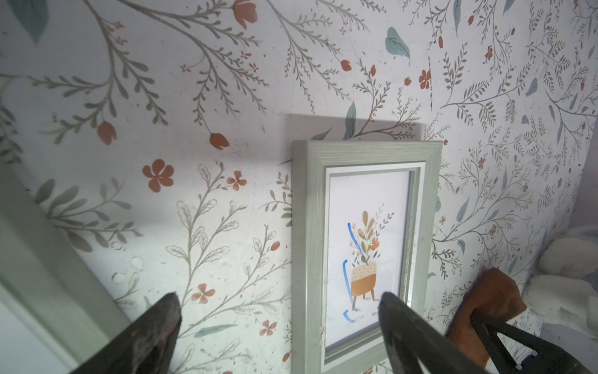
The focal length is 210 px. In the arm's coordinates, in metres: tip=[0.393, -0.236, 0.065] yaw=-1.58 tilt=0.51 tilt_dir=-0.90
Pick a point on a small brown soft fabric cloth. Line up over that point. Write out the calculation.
Small brown soft fabric cloth: pixel (493, 296)
Spot straight below the gripper: (254, 252)
Offset right in the picture ≈ 0.312 m
Offset up in the picture ≈ -0.115 m
Picture right, in the arm's axes = (cos(yaw), sin(yaw)) = (cos(-1.58), sin(-1.58)) = (-0.009, -1.000)
Picture up, in the arm's axes = (-sin(yaw), cos(yaw)) = (1.000, -0.009)
Move = offset right × picture right + offset up × picture up = 0.312 × (-0.009, -1.000) + (-0.115) × (1.000, -0.009) = (-0.118, -0.311) m
New position = tip + move = (0.393, -0.236) + (-0.118, -0.311) = (0.275, -0.547) m
Distance to move = √((-0.118)² + (-0.311)²) = 0.333 m
Lined up before moving (within 0.02 m)? 0.333 ≥ 0.02, so no
